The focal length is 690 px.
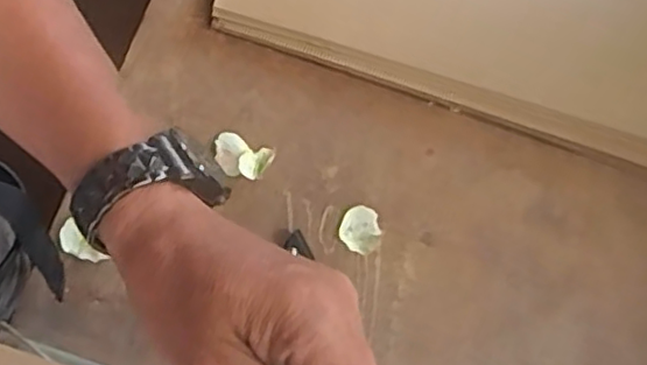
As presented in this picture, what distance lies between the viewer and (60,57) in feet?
0.98

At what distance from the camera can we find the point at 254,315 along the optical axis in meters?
0.25

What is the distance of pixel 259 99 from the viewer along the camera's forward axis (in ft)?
2.14

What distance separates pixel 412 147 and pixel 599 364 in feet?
0.79

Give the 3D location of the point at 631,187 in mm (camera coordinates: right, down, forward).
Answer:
(286, 0, 692)

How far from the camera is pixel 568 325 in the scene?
0.65m

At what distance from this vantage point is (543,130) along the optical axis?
26.96 inches

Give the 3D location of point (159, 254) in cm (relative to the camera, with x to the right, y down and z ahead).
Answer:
(-6.5, 2.7, 26.8)

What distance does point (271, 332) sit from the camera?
0.816 feet

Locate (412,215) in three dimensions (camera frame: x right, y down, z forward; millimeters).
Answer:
(77, 27, 650)

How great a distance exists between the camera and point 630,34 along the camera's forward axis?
0.73 metres

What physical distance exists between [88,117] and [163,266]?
0.259 feet

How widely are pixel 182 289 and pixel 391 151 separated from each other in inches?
17.11

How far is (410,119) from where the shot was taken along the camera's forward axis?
2.235 ft

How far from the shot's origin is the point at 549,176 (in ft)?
2.25

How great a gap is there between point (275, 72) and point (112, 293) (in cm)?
25.3
